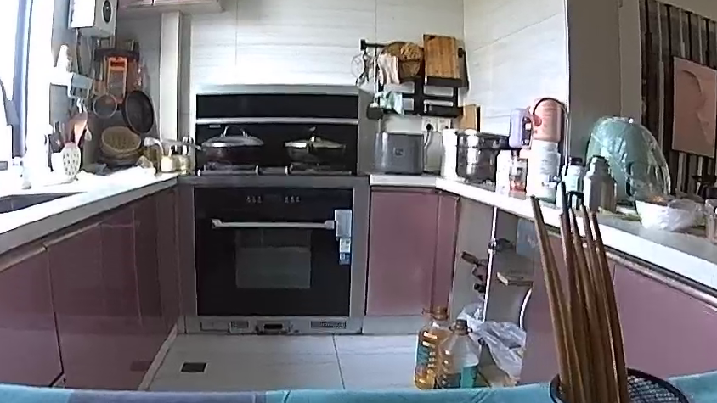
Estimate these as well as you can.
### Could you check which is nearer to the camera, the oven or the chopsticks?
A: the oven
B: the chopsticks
B: the chopsticks

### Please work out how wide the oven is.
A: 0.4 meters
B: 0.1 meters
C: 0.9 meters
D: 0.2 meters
C: 0.9 meters

